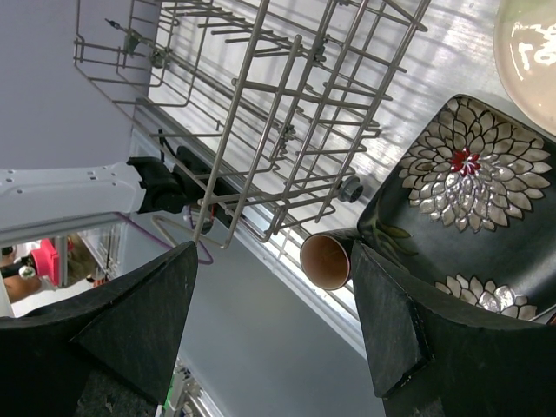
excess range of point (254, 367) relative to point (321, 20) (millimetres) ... 226
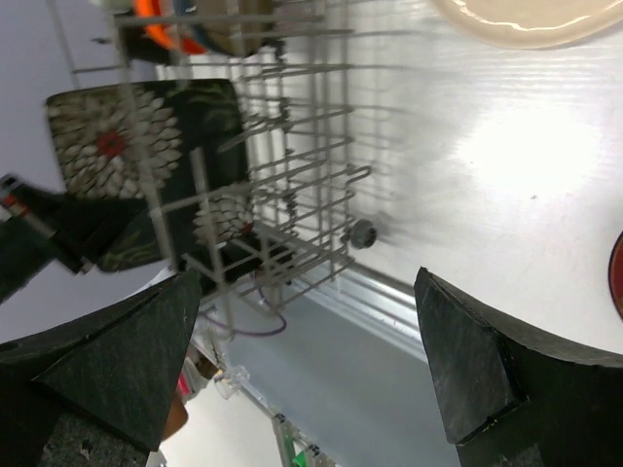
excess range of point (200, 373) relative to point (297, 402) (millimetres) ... 824
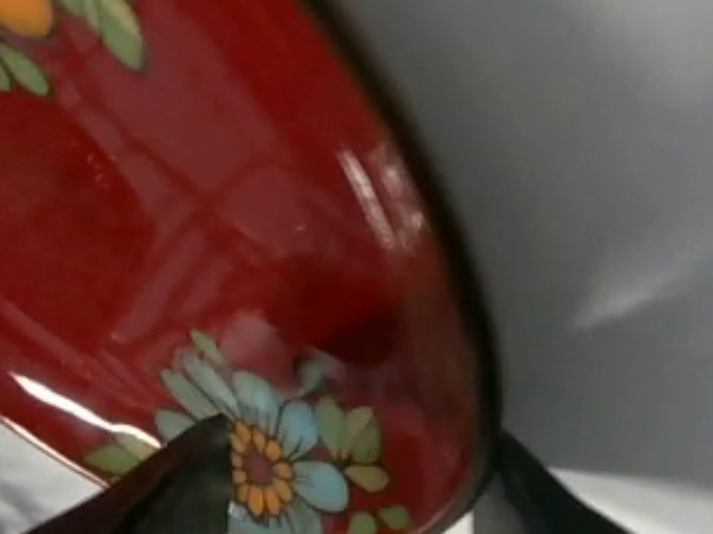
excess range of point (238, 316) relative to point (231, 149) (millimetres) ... 24
